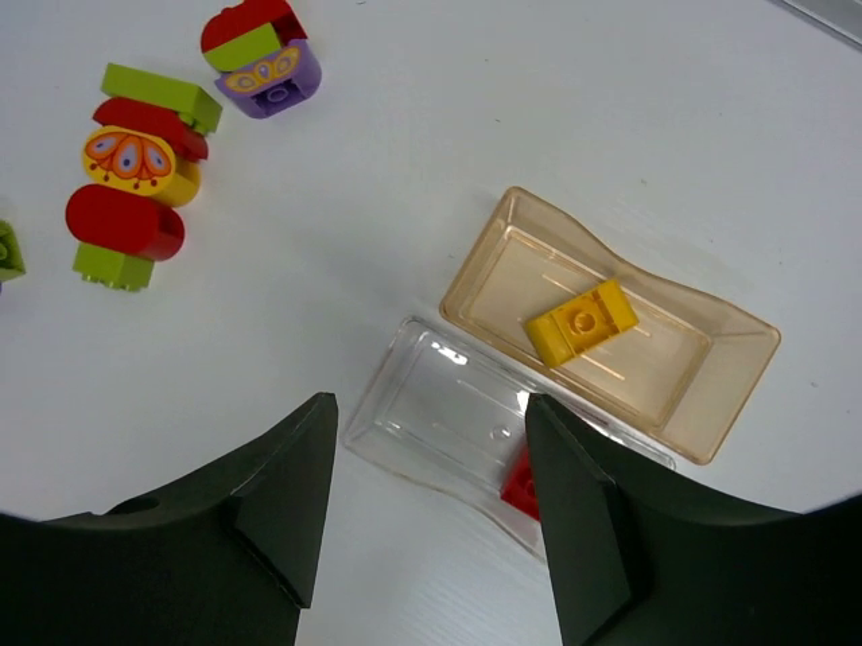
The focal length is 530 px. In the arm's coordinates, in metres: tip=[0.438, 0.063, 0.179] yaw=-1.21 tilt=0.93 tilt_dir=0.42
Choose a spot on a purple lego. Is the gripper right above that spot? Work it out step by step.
Purple lego: at (283, 80)
Going straight down, the gripper lands at: (457, 384)
Gap right in the picture: about -0.104 m
Gap up in the picture: about 0.188 m
Picture right, in the arm's axes = (cos(yaw), sin(yaw)) = (cos(-1.21), sin(-1.21)) = (0.353, -0.936)
Picture up, in the arm's axes = (-sin(yaw), cos(yaw)) = (0.936, 0.353)
Move = gap right * picture right + gap up * picture up = -0.104 * (0.353, -0.936) + 0.188 * (0.936, 0.353) = (0.139, 0.164) m
New position = tip + move = (0.438, 0.063) + (0.139, 0.164) = (0.577, 0.227) m
Length of the move = sqrt(0.139^2 + 0.164^2) = 0.215 m
Lined up (within 0.02 m)? 0.215 >= 0.02, so no
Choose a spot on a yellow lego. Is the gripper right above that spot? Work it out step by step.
Yellow lego: at (600, 315)
Going straight down, the gripper lands at: (457, 384)
Gap right in the picture: about 0.087 m
Gap up in the picture: about 0.042 m
Picture right, in the arm's axes = (cos(yaw), sin(yaw)) = (cos(-1.21), sin(-1.21)) = (0.353, -0.936)
Picture up, in the arm's axes = (-sin(yaw), cos(yaw)) = (0.936, 0.353)
Move = gap right * picture right + gap up * picture up = 0.087 * (0.353, -0.936) + 0.042 * (0.936, 0.353) = (0.070, -0.067) m
New position = tip + move = (0.438, 0.063) + (0.070, -0.067) = (0.508, -0.004) m
Length of the move = sqrt(0.070^2 + (-0.067)^2) = 0.097 m
Lined up (within 0.02 m)? 0.097 >= 0.02, so no
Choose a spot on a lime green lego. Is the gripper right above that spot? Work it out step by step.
Lime green lego: at (198, 111)
Going straight down, the gripper lands at: (457, 384)
Gap right in the picture: about -0.163 m
Gap up in the picture: about 0.175 m
Picture right, in the arm's axes = (cos(yaw), sin(yaw)) = (cos(-1.21), sin(-1.21)) = (0.353, -0.936)
Picture up, in the arm's axes = (-sin(yaw), cos(yaw)) = (0.936, 0.353)
Move = gap right * picture right + gap up * picture up = -0.163 * (0.353, -0.936) + 0.175 * (0.936, 0.353) = (0.106, 0.214) m
New position = tip + move = (0.438, 0.063) + (0.106, 0.214) = (0.544, 0.277) m
Length of the move = sqrt(0.106^2 + 0.214^2) = 0.239 m
Lined up (within 0.02 m)? 0.239 >= 0.02, so no
